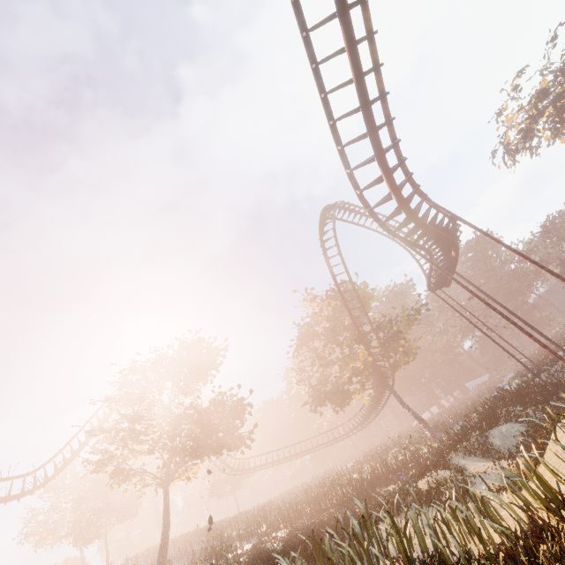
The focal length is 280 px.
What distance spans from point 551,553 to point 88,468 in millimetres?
67765

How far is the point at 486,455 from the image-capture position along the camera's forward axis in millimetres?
14359

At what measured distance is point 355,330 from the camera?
28578 millimetres

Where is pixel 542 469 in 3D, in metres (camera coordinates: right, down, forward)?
(7.24, 5.20, 7.87)

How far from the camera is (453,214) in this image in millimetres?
12305

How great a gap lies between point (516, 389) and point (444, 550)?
18.4 meters

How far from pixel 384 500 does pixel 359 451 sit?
4977 cm

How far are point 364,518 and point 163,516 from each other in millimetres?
17262

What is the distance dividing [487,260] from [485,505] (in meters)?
75.0

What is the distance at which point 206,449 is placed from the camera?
19.7 m

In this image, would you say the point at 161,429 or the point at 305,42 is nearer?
the point at 305,42

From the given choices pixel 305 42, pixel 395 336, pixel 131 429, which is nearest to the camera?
pixel 305 42

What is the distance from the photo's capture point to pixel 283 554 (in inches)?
455

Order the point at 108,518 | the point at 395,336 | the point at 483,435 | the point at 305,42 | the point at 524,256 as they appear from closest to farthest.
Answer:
the point at 305,42 < the point at 524,256 < the point at 483,435 < the point at 395,336 < the point at 108,518

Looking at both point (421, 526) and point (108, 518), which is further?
point (108, 518)

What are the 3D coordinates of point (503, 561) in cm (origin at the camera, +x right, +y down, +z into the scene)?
(380, 478, 485)

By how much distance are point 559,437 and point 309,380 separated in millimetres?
27757

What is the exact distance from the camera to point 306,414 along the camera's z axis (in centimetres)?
6144

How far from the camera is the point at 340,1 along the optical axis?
327 inches

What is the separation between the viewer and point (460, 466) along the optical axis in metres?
13.4

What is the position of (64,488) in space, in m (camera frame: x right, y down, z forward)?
(-37.02, 35.07, 48.06)

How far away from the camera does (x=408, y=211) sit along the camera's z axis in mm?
11969
